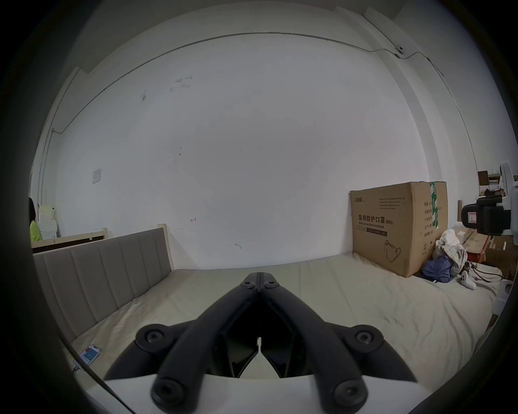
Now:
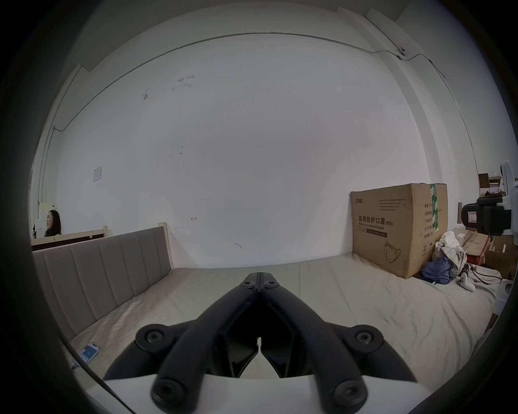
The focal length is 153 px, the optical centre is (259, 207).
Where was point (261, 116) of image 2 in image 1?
[260, 116]
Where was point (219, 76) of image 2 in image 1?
[217, 77]
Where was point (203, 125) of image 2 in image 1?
[202, 125]
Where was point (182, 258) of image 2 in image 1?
[182, 259]
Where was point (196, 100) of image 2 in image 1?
[194, 100]
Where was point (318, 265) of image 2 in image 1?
[318, 264]
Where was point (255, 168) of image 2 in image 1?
[254, 168]
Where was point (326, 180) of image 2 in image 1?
[325, 179]
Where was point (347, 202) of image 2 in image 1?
[346, 201]
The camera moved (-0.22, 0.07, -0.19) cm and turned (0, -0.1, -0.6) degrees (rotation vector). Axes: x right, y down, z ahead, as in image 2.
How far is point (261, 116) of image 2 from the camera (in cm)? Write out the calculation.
Match in image 1: (260, 116)
Lens distortion: too large to triangulate
Estimated depth ≈ 110.3 cm
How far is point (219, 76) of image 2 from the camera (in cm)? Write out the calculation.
Match in image 1: (217, 77)
Lens distortion: too large to triangulate
Estimated depth ≈ 110.2 cm
